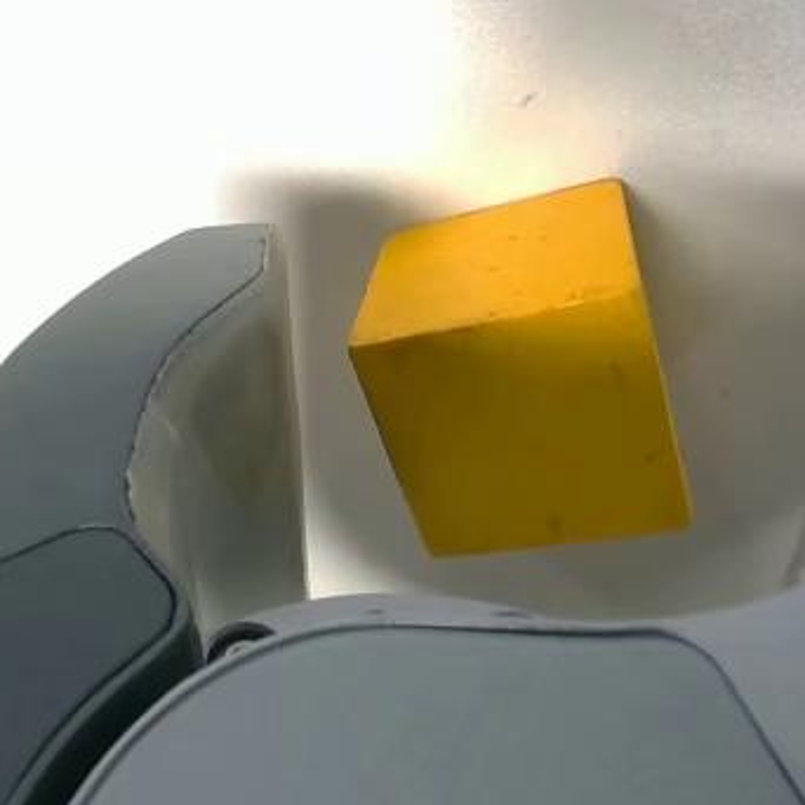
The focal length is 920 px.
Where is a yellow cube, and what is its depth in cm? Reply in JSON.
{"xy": [504, 358], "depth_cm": 12.3}
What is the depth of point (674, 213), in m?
0.149
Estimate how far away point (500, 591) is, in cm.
19.8
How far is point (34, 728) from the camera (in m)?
0.062
